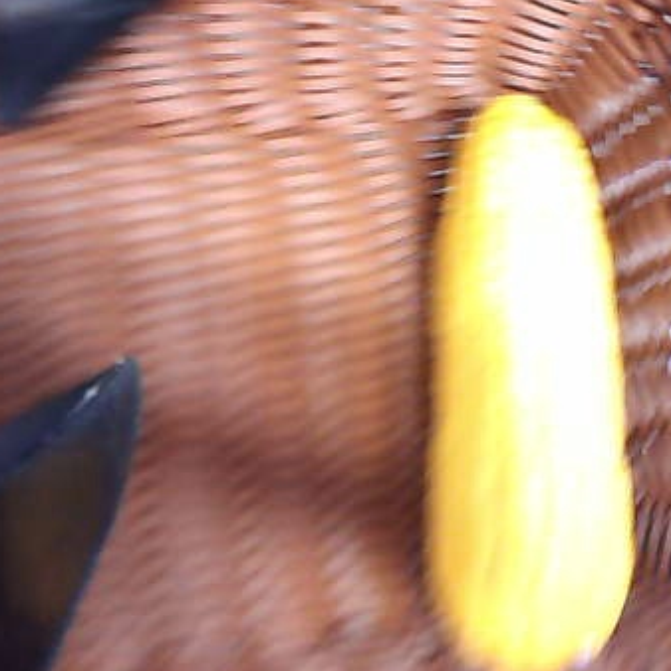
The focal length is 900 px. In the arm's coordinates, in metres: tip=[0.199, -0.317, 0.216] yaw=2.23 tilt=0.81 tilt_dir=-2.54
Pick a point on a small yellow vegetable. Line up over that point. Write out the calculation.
Small yellow vegetable: at (531, 403)
Where the gripper would land: (416, 535)
Offset right in the image ≈ 0.028 m
Offset up in the image ≈ 0.024 m
Image right, in the arm's axes = (cos(yaw), sin(yaw)) = (cos(2.23), sin(2.23)) = (-0.612, 0.790)
Image up, in the arm's axes = (-sin(yaw), cos(yaw)) = (-0.790, -0.612)
Move = offset right × image right + offset up × image up = 0.028 × (-0.612, 0.790) + 0.024 × (-0.790, -0.612) = (-0.036, 0.007) m
Goal = tip + move = (0.199, -0.317) + (-0.036, 0.007) = (0.163, -0.310) m
Distance to move = √((-0.036)² + 0.007²) = 0.037 m
Lined up to begin with (within 0.02 m)? 0.037 ≥ 0.02, so no
